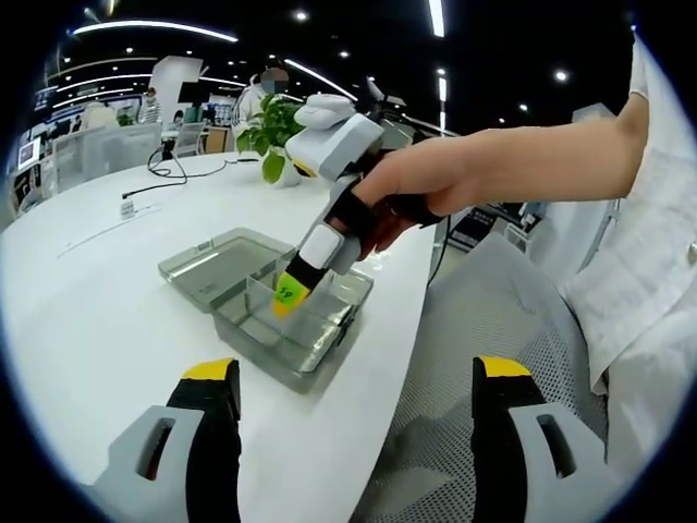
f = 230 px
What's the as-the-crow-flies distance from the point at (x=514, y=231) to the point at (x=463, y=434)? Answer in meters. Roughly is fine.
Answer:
2.44 meters
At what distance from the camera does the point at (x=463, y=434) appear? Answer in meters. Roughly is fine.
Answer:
0.13 meters
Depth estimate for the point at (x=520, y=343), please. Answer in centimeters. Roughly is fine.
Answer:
17 centimeters
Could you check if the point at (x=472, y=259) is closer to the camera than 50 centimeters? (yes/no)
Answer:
yes
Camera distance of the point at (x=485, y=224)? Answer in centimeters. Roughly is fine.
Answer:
256 centimeters
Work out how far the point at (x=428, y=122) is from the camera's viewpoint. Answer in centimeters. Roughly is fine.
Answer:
490 centimeters
